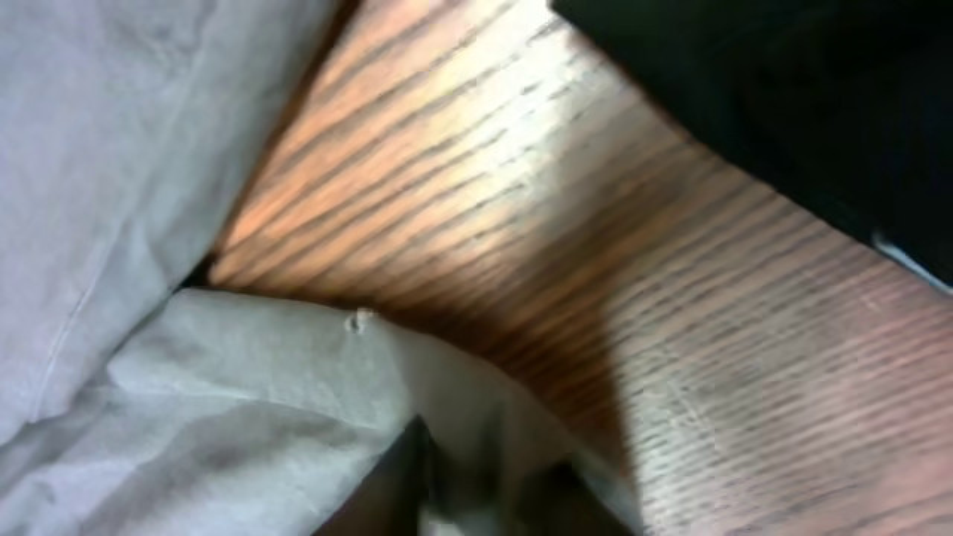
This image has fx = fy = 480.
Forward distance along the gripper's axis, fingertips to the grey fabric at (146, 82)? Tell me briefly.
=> 2.8 inches more.
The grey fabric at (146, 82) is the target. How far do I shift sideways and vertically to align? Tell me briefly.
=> Shift 3.6 inches to the left and 2.4 inches up.
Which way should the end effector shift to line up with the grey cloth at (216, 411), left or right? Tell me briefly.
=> That's left.
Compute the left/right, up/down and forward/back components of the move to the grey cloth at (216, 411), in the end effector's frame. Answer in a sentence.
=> You'd move 3.3 inches to the left, 1.5 inches down and 2.0 inches forward.
